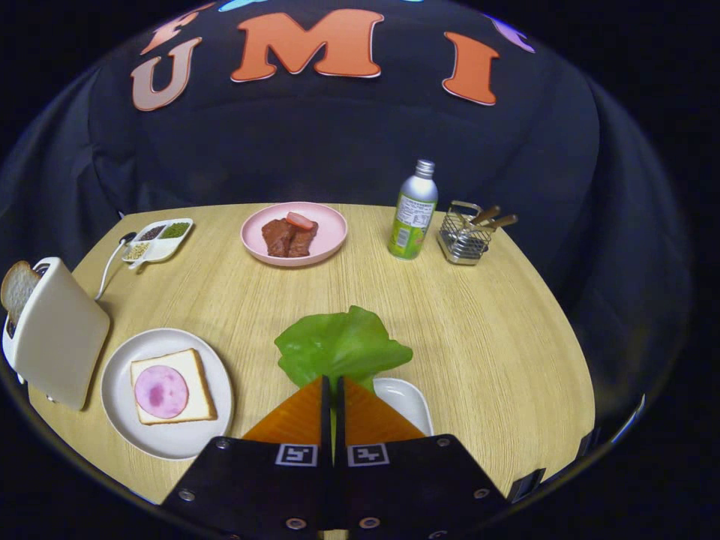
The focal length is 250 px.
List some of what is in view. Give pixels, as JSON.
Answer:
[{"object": "toaster", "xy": [54, 333]}]

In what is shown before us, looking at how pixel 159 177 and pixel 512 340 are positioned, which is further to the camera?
pixel 159 177

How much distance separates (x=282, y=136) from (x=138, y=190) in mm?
697

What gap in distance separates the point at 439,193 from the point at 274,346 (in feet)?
2.020

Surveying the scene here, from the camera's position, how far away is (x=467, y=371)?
273 millimetres

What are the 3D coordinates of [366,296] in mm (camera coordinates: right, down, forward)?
(10, 45, 366)

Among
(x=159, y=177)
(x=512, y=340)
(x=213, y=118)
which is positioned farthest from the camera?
(x=159, y=177)

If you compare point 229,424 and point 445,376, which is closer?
point 229,424

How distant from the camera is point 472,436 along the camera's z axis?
198 mm

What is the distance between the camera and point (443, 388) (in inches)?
9.98

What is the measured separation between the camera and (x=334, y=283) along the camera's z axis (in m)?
0.383

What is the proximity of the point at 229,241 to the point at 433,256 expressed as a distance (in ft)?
1.346

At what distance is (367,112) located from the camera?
483 mm

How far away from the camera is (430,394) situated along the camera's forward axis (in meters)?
0.246

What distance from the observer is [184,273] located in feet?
1.195

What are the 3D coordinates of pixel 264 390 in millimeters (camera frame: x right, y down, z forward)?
(-105, 157, 233)

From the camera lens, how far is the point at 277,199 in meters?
0.678

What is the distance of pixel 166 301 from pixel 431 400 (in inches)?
16.65
